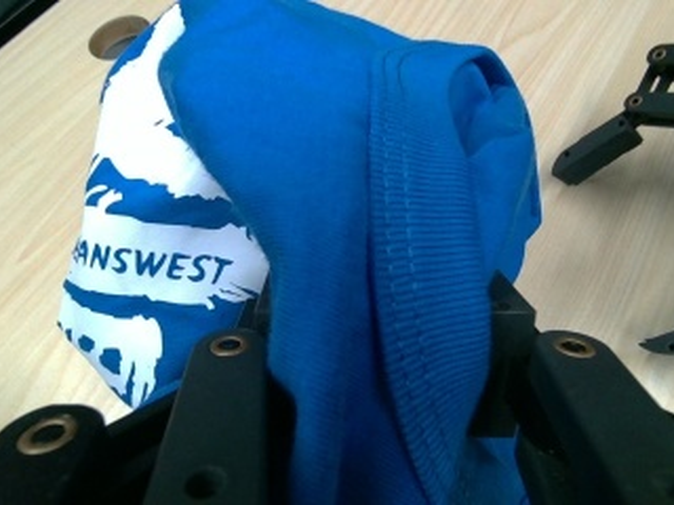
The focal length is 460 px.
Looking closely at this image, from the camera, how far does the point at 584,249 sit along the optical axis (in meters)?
0.23

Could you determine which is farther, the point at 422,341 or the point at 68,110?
the point at 68,110

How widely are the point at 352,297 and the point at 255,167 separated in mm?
26

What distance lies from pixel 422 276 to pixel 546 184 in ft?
0.70

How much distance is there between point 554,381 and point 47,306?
0.27 meters

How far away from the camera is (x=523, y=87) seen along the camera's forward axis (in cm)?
28.7

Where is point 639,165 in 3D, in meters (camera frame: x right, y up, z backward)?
(0.169, 0.049, -0.254)

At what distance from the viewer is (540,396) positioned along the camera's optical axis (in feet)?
0.23

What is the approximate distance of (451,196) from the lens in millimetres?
78

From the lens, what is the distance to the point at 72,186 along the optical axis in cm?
28.6

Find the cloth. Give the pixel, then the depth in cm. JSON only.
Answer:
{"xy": [386, 211], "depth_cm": 7.2}

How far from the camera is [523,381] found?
78 millimetres

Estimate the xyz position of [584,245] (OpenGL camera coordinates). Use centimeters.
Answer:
(12.8, 0.4, -23.5)

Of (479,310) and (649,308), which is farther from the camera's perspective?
(649,308)

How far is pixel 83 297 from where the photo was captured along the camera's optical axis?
0.10 m

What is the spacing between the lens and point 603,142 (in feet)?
0.73

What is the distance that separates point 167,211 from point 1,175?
275mm

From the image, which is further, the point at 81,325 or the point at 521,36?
the point at 521,36
